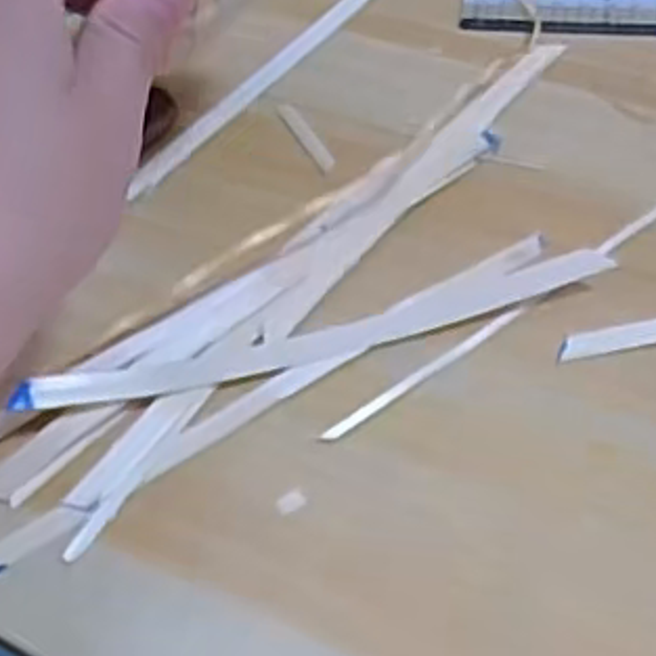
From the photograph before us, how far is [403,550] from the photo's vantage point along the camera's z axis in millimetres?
300

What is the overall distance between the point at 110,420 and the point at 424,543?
0.314ft

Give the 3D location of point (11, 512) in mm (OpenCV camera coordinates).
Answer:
(-83, 48, 320)

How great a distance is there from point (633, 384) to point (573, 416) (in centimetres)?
2.0

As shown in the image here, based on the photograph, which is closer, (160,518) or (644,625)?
(644,625)

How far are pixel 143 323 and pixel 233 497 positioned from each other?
0.07 metres

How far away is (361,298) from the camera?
0.35 metres

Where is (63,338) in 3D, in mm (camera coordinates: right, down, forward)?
(-79, 3, 364)

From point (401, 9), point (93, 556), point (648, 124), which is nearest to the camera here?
point (93, 556)

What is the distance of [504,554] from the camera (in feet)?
0.96

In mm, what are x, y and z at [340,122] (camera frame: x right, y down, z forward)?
(4, -71, 410)

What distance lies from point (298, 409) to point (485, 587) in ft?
0.25

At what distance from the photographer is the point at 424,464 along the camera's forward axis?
31.7 centimetres

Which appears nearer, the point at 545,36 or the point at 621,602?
the point at 621,602

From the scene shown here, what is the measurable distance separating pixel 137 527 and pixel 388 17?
233 mm

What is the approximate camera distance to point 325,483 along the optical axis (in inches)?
12.46

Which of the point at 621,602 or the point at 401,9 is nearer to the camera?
the point at 621,602

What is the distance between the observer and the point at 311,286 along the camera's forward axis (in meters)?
0.36

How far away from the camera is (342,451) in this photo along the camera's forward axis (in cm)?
32.2

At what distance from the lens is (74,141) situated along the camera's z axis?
0.29 metres

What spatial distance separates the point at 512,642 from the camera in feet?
0.91

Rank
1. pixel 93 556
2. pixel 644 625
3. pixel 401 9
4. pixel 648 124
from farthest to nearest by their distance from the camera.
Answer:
pixel 401 9
pixel 648 124
pixel 93 556
pixel 644 625

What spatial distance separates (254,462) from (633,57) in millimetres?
211
